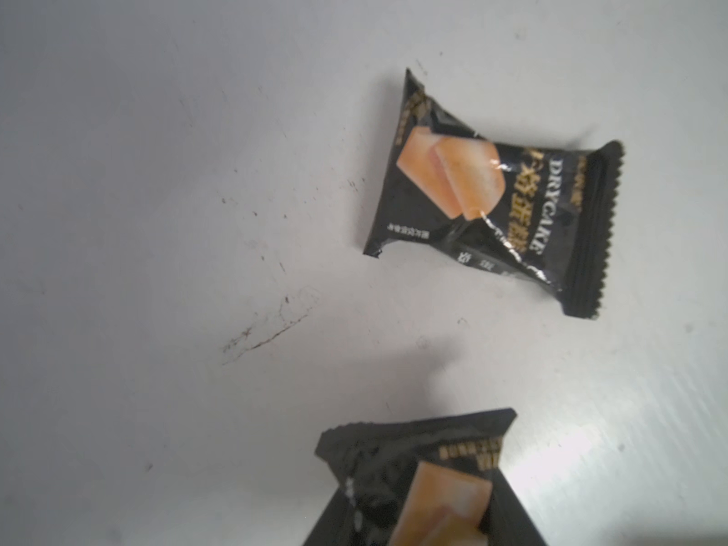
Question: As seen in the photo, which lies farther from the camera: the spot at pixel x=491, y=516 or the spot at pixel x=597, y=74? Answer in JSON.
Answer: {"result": "spot at pixel x=597, y=74"}

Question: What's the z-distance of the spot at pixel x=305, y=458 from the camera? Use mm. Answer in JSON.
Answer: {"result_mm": 117}

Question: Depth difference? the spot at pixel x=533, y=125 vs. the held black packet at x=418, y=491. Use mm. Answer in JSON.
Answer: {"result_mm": 46}

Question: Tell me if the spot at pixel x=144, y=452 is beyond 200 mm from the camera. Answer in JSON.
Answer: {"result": false}

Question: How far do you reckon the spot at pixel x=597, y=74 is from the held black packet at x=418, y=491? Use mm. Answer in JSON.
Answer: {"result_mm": 147}

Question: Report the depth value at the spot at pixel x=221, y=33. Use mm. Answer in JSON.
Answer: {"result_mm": 129}

